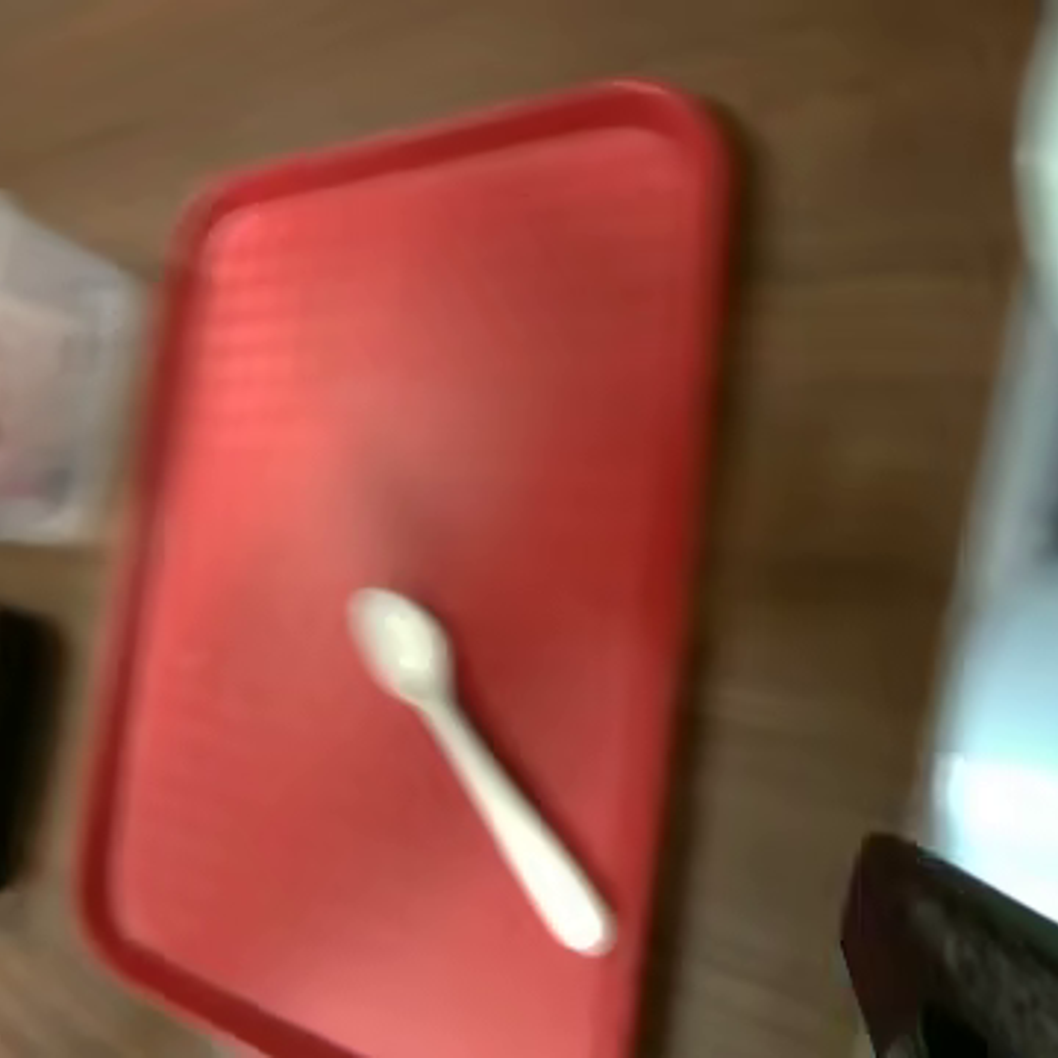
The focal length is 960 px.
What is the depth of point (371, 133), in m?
0.458
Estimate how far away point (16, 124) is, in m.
0.667
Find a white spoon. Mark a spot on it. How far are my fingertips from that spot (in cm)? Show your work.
Where the fingertips would meet: at (388, 876), depth ≈ 9.5 cm
White spoon: at (395, 630), depth ≈ 39.4 cm
Ahead = object depth − fingertip depth = 39.4 − 9.5 = 29.9 cm
Right of the fingertips ≈ 0.2 cm
Down from the fingertips ≈ 0.8 cm
Distance = √(ahead² + right² + down²) = √(29.9² + 0.2² + 0.8²) = 29.9 cm
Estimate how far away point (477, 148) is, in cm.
41.0
